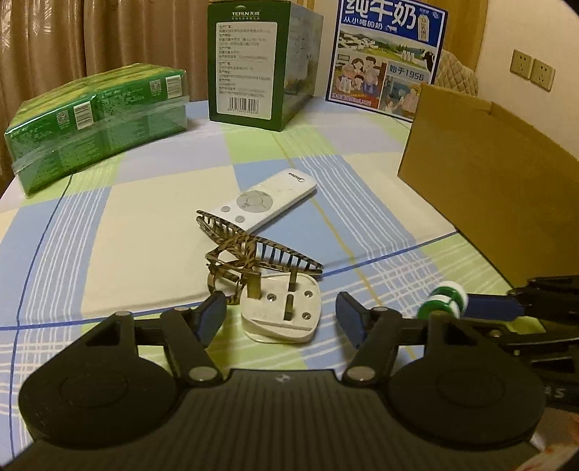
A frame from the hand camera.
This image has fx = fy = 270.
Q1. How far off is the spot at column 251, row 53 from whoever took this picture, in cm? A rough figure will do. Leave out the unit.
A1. 32

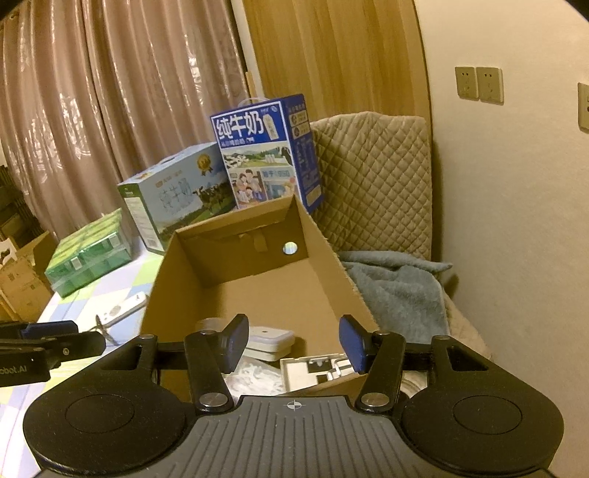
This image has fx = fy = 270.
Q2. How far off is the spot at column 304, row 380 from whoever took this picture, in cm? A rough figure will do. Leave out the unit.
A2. 27

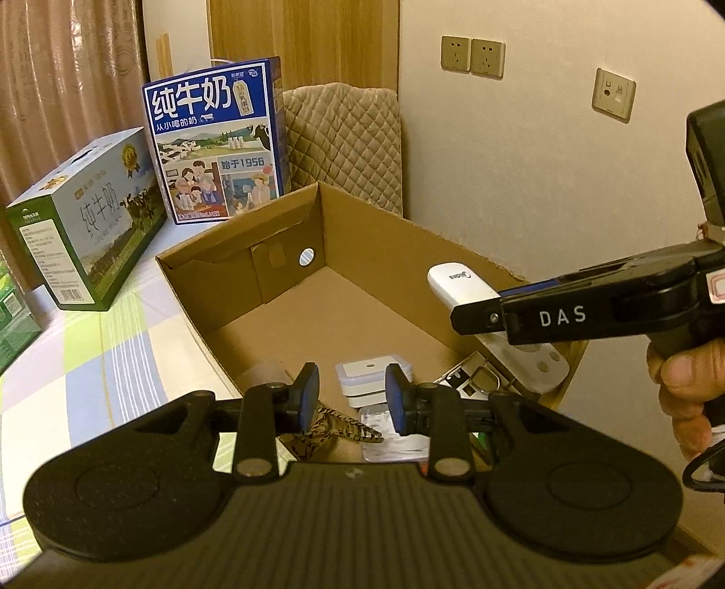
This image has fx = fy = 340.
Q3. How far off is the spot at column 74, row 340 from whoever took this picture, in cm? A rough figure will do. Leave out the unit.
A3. 36

